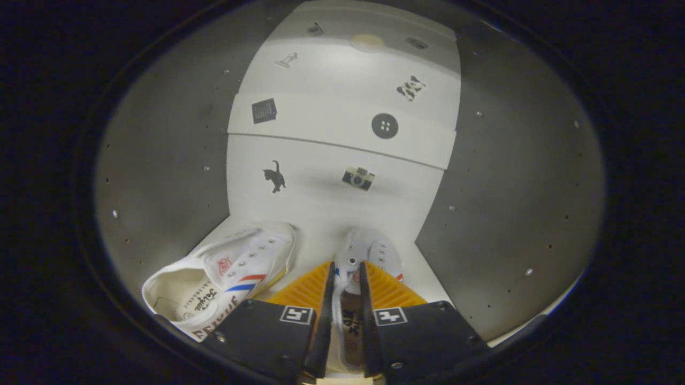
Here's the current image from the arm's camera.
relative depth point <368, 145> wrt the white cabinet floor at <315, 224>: -1.7 in
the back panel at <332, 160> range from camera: 9.3 in
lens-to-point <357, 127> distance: 8.6 in
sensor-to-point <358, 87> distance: 7.8 in
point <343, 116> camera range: 8.4 in
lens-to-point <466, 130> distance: 7.7 in
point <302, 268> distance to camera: 8.0 in
